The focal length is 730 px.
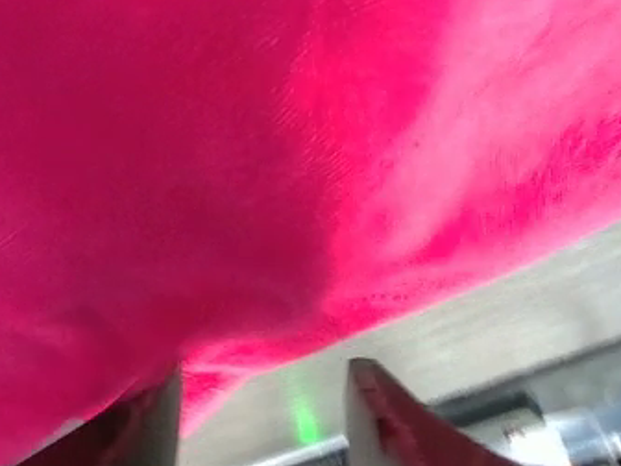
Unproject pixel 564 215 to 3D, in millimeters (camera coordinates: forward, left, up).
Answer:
(122, -42, 3)

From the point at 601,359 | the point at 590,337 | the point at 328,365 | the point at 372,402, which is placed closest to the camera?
the point at 372,402

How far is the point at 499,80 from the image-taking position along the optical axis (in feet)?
0.306

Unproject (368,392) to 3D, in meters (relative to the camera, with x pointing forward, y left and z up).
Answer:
(0.119, -0.010, -0.026)

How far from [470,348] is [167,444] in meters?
0.119

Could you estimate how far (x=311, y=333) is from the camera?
14.5 cm

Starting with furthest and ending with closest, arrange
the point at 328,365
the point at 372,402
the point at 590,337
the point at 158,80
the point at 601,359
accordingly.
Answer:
the point at 601,359 > the point at 590,337 > the point at 328,365 > the point at 372,402 > the point at 158,80

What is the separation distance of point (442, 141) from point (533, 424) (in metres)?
0.286

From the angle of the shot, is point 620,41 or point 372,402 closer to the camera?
point 620,41

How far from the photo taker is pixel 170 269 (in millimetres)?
114

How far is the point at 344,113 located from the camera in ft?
0.302

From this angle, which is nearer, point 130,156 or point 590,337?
point 130,156

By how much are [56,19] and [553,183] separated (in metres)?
0.079

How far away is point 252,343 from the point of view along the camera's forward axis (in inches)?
5.69

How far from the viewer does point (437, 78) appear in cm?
8.9

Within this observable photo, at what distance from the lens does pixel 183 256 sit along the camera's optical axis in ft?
0.366

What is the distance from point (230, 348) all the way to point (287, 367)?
4.0 cm

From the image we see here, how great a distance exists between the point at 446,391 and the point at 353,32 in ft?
0.689

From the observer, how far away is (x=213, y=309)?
127 mm

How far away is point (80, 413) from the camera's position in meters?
0.140

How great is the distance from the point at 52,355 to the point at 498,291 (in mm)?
101

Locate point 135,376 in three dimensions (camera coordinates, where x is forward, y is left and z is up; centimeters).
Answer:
(13.7, 3.4, -2.8)

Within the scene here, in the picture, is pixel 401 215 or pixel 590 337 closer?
pixel 401 215
